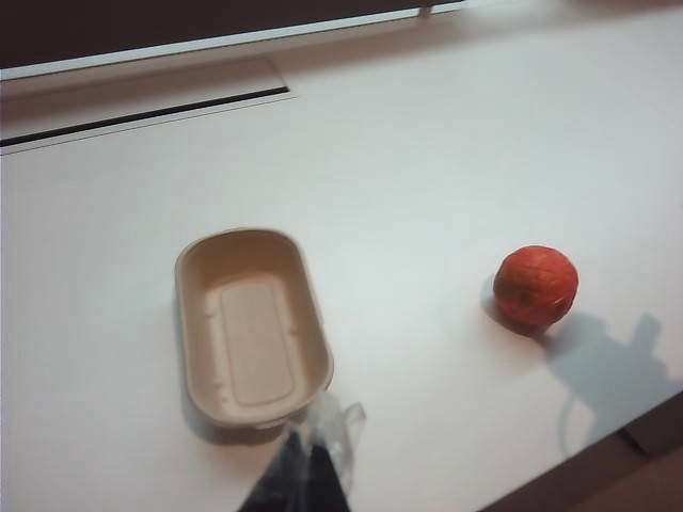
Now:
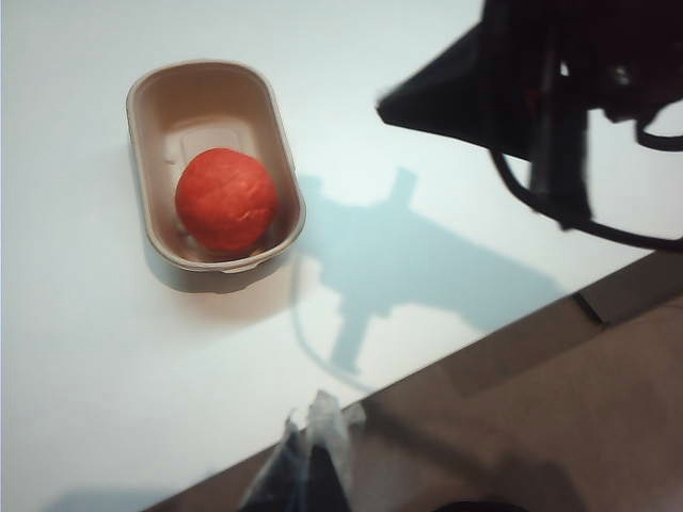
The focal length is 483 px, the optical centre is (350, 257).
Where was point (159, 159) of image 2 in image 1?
[200, 314]
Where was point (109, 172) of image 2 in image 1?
[154, 327]
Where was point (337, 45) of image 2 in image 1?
[359, 205]
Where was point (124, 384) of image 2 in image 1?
out of view
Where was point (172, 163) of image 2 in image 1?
[211, 317]
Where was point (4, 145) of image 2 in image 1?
[63, 305]
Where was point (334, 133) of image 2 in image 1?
[358, 284]
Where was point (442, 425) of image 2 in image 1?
out of view
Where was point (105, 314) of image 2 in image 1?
[141, 470]
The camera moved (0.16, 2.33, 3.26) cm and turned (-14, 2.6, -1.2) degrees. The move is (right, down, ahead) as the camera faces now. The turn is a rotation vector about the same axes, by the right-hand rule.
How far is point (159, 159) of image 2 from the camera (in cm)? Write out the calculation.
Same point in image 1: (200, 314)
Lens distortion: small
Corrected for the turn = (200, 314) rotated by (14, -2.6, 1.2) degrees = (175, 192)
Parallax in y = 192 − 159 = 33 px
Pixels from centre = 192 − 257 = -65 px
Depth = (focal length × move down − pixels from centre × move ahead) / parallax = (483 × 2.33 − (-65) × 3.26) / 33 = (1125.39 − (-211.9)) / 33 = 1337.29 / 33 = 40.5 cm
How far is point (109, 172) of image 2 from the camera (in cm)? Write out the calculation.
Same point in image 1: (154, 327)
Lens distortion: small
Corrected for the turn = (154, 327) rotated by (14, -2.6, 1.2) degrees = (129, 204)
Parallax in y = 204 − 172 = 32 px
Pixels from centre = 204 − 257 = -53 px
Depth = (focal length × move down − pixels from centre × move ahead) / parallax = (483 × 2.33 − (-53) × 3.26) / 32 = (1125.39 − (-172.78)) / 32 = 1298.17 / 32 = 40.6 cm
